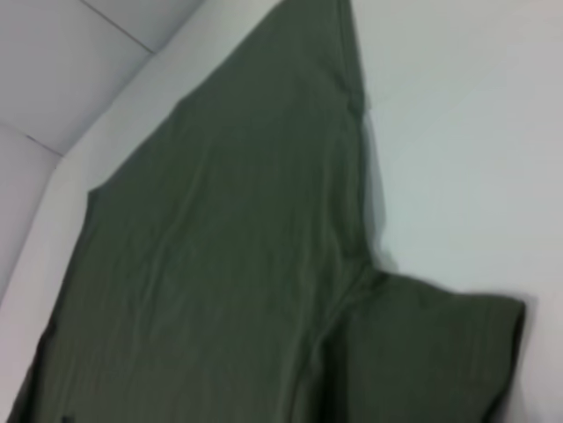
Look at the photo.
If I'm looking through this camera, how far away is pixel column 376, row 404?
It's roughly 25.7 cm from the lens.
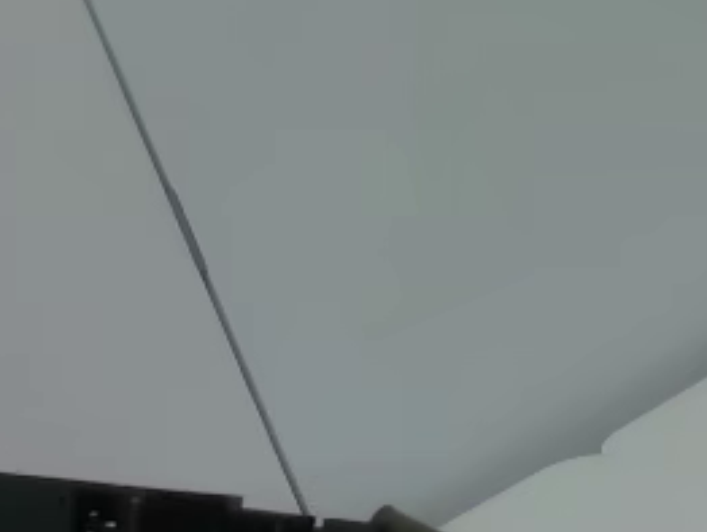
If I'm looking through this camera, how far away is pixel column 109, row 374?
It's roughly 86.2 cm from the lens.
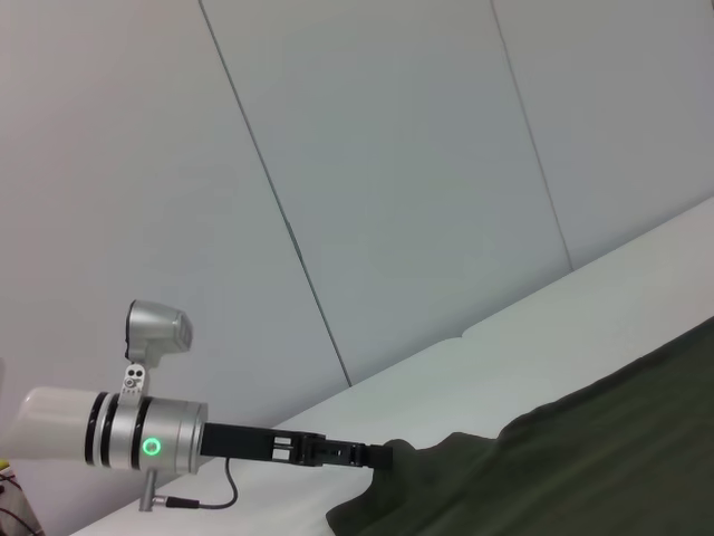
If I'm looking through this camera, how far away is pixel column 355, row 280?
It's roughly 90.2 cm from the lens.
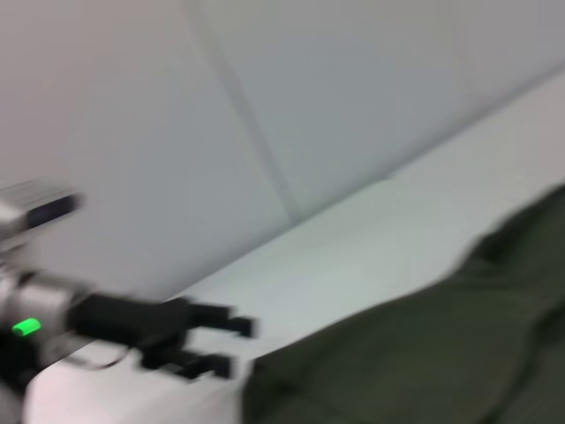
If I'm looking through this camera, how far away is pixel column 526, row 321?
It's roughly 40.4 cm from the lens.
